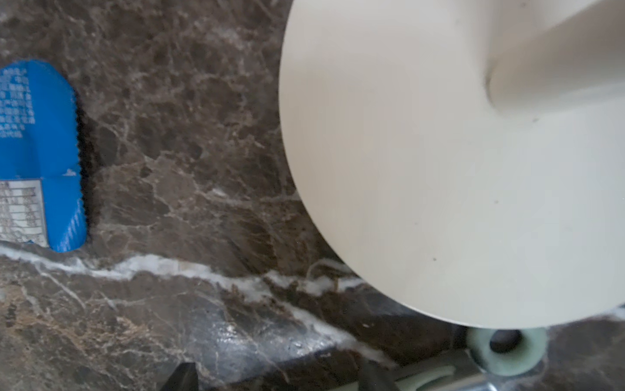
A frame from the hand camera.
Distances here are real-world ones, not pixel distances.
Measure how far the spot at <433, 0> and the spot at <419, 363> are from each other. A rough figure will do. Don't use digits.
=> four inches
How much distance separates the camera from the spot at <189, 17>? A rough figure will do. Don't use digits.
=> four inches
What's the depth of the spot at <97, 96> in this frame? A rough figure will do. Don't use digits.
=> four inches
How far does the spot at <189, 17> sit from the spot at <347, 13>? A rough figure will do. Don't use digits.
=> two inches
